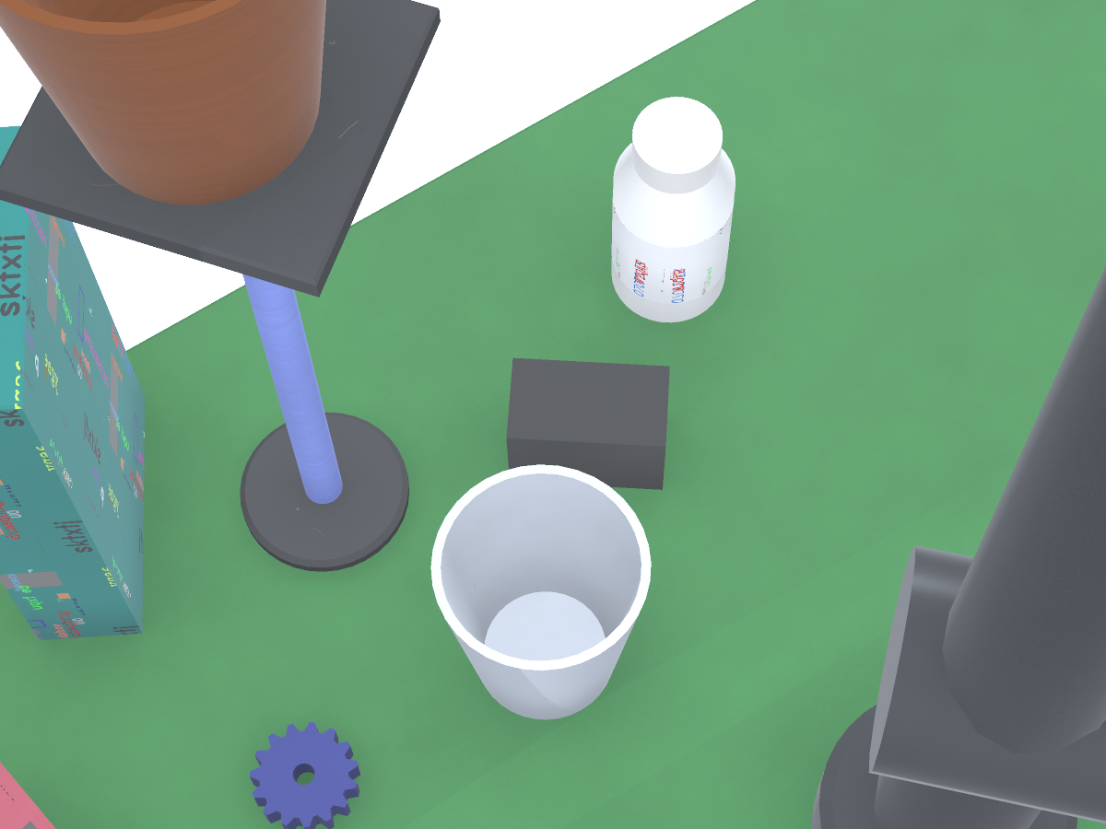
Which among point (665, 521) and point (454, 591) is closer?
point (454, 591)

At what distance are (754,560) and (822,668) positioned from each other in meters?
0.04

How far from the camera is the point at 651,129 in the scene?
0.75 metres

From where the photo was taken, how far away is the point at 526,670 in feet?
2.26

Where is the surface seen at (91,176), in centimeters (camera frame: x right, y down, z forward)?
(-11.4, -5.9, 55.8)

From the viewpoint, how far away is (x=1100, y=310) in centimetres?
39.3

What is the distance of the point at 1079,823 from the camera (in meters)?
0.75

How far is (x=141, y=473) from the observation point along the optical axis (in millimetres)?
801

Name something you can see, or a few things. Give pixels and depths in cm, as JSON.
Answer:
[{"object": "cup", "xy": [542, 585], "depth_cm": 77.8}, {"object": "block", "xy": [590, 419], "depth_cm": 77.3}]

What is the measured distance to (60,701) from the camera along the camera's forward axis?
0.77m

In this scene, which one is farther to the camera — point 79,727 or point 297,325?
point 79,727

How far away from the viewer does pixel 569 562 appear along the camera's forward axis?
76.1 cm

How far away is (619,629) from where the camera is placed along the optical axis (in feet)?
2.27

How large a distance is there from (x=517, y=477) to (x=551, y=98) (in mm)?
1008

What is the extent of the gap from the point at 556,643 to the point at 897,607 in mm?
174

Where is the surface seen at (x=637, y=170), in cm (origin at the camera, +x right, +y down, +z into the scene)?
(2.8, -8.2, 76.0)

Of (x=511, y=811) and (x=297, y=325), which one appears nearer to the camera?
(x=297, y=325)

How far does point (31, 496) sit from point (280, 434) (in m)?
0.15
